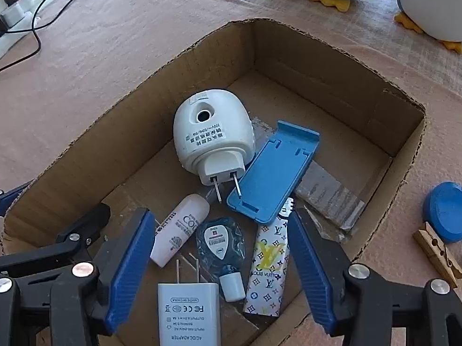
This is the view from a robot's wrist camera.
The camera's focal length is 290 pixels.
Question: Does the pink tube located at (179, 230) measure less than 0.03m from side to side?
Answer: Yes.

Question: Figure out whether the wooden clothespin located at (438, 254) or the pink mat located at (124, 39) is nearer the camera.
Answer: wooden clothespin

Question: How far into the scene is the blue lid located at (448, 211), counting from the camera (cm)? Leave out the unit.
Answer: 16.5

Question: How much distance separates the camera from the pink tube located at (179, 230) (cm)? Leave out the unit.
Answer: 17.6

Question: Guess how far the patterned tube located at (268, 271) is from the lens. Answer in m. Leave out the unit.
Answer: 0.164

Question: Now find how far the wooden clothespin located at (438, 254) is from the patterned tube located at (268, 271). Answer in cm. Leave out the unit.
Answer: 12.8

